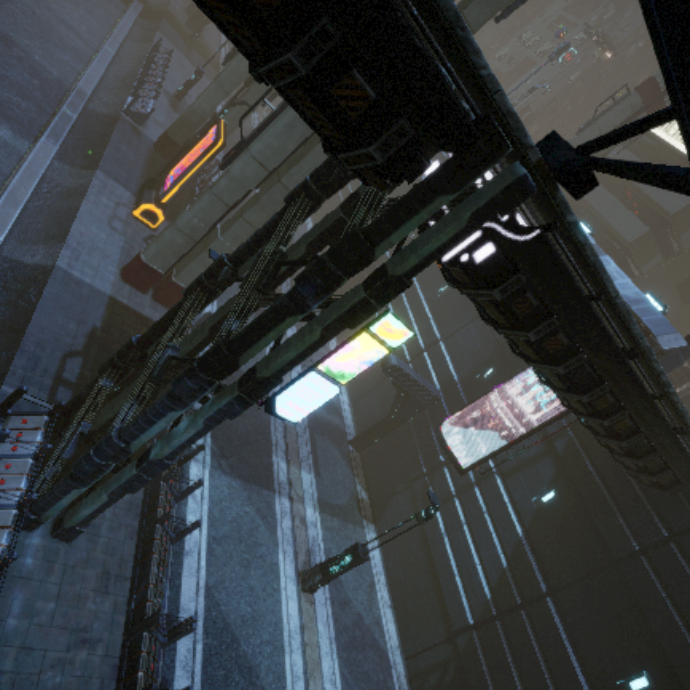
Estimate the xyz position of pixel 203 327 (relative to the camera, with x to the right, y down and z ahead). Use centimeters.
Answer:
(-313, -39, 1163)

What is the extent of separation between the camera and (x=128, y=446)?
987 cm

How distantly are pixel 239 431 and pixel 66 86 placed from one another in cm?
1944

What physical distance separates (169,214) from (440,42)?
19215 mm

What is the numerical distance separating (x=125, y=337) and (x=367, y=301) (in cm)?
1139

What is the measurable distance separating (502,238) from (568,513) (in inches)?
499

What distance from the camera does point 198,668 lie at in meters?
12.3

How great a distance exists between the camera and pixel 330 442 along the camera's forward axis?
75.3 feet

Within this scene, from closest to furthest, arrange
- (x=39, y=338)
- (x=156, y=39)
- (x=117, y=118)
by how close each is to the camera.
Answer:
(x=39, y=338)
(x=117, y=118)
(x=156, y=39)

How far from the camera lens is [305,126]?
15615 millimetres

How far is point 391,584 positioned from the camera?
65.6 ft

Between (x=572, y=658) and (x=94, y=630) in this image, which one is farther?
(x=572, y=658)

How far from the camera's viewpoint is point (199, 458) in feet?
53.6

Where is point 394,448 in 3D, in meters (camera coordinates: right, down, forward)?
(2.32, 4.75, 23.26)

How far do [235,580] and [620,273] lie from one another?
60.8 ft

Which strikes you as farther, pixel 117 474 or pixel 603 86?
pixel 603 86

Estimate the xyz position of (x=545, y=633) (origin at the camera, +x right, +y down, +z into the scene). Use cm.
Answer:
(620, 887, 1528)

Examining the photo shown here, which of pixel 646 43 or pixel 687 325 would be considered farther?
pixel 646 43

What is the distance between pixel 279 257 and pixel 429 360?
16.2 m

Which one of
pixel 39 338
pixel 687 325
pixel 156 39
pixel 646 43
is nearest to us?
pixel 39 338

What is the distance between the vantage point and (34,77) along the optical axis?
937 inches

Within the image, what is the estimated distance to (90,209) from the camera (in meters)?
19.4

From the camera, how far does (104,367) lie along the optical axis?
11932 mm
